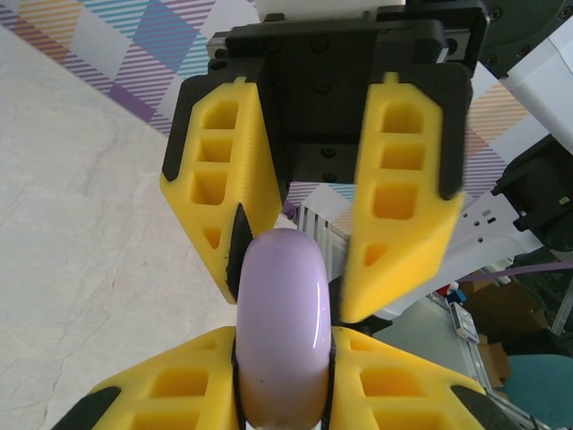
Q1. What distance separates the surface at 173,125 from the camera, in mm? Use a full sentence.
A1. The surface at 173,125 sits 108 mm from the camera.

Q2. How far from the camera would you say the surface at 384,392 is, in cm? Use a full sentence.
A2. In this image, the depth of the surface at 384,392 is roughly 6.7 cm.

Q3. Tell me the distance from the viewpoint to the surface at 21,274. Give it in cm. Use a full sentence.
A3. Along the camera's viewing axis, the surface at 21,274 is 35.4 cm out.

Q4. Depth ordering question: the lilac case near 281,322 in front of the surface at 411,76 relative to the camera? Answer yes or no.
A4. Yes.

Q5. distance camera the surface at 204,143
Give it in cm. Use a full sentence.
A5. The camera sees the surface at 204,143 at a depth of 10.5 cm.

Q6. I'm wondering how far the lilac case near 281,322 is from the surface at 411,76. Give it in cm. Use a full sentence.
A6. The 3D distance between the surface at 411,76 and the lilac case near 281,322 comes to 7.5 cm.

